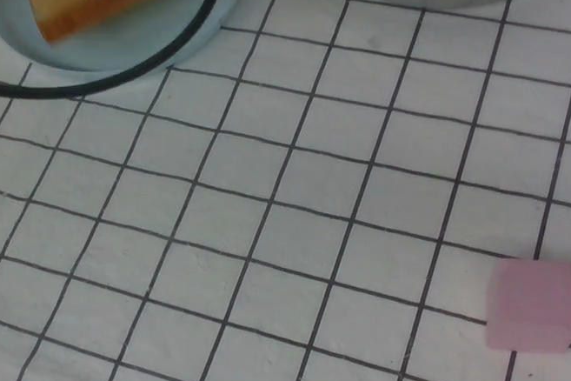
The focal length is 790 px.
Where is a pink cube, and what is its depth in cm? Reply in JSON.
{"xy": [534, 285], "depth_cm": 37.0}
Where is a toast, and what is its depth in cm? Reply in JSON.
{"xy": [70, 10], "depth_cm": 49.9}
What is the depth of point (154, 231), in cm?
46.6
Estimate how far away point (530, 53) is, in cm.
47.4
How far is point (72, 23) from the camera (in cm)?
50.6
